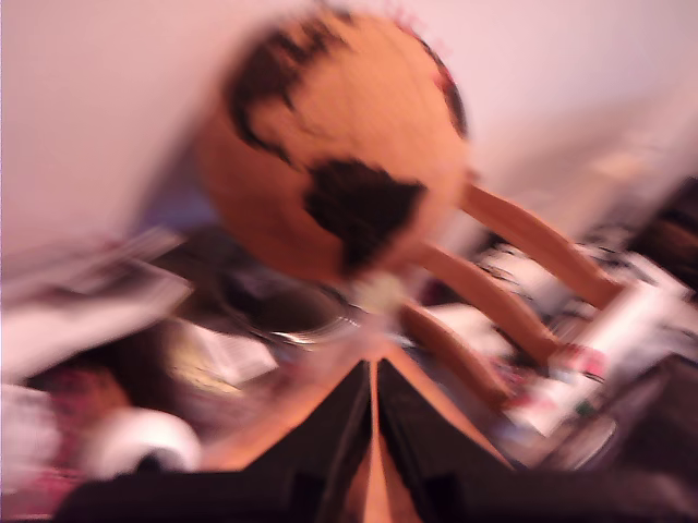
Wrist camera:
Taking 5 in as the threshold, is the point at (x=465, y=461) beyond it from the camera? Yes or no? No
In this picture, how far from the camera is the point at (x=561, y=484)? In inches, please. Its depth is about 2.2 in.
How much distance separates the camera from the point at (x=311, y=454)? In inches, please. Somewhere near 3.3 in.
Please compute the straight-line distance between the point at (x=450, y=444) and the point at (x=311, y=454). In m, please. 0.024 m
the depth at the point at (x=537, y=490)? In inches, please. 2.1 in.
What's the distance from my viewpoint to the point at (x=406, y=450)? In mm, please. Its depth is about 86 mm.
